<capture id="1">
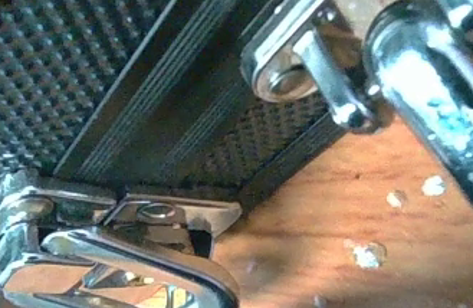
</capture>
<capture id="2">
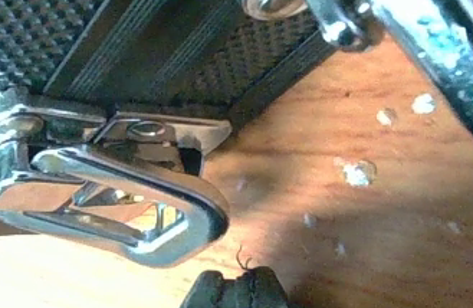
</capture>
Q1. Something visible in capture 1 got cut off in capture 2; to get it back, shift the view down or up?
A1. up

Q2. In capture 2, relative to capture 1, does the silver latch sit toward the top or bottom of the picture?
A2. top

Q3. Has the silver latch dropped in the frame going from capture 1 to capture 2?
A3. no

